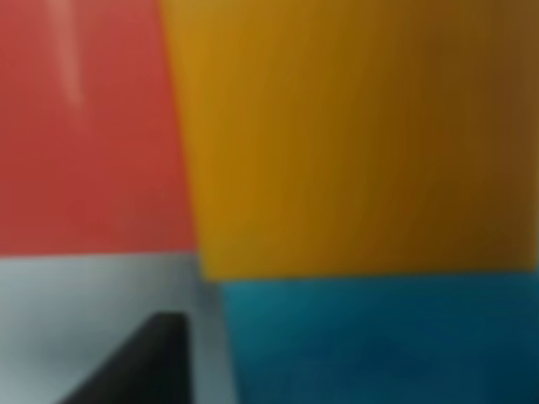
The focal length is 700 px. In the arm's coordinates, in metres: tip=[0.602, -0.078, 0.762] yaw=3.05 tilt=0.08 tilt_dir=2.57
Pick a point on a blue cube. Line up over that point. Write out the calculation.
Blue cube: at (387, 354)
Going straight down, the gripper lands at: (335, 347)
Offset right in the picture: about 0.006 m
Offset up in the picture: about 0.014 m
Picture right, in the arm's axes = (cos(yaw), sin(yaw)) = (cos(3.05), sin(3.05)) = (-0.996, 0.091)
Picture up, in the arm's axes = (-sin(yaw), cos(yaw)) = (-0.091, -0.996)
Move = offset right * picture right + offset up * picture up = 0.006 * (-0.996, 0.091) + 0.014 * (-0.091, -0.996) = (-0.007, -0.013) m
Target = tip + move = (0.602, -0.078) + (-0.007, -0.013) = (0.595, -0.091) m
Length of the move = sqrt((-0.007)^2 + (-0.013)^2) = 0.015 m
Lined up before the move (within 0.02 m)? 0.015 < 0.02, so yes
